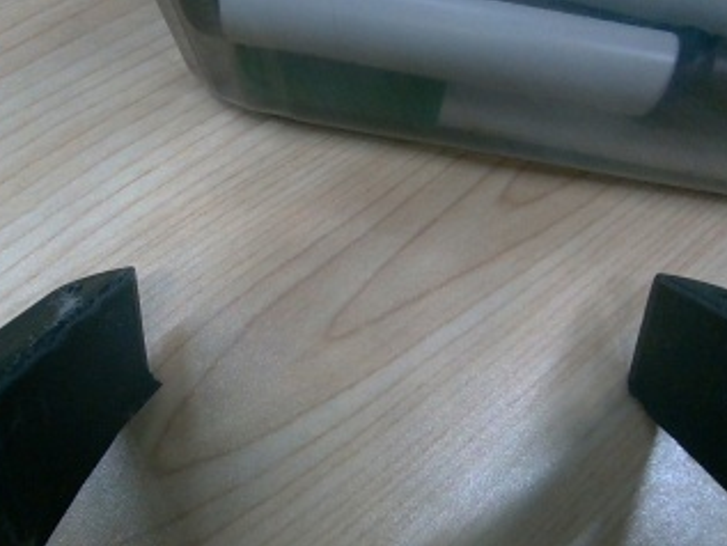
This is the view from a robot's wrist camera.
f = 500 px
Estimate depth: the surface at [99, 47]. It's roughly 0.132 m from the lens.
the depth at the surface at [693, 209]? It's about 0.121 m away.
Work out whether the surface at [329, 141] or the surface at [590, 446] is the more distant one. It would be the surface at [329, 141].
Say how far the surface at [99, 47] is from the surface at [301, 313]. ~0.095 m
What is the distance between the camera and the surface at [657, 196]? Looks like 0.122 m.
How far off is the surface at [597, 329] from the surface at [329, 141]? Straight line: 0.075 m.
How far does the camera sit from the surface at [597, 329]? It's about 0.107 m away.
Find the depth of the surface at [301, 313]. Depth: 0.104 m.
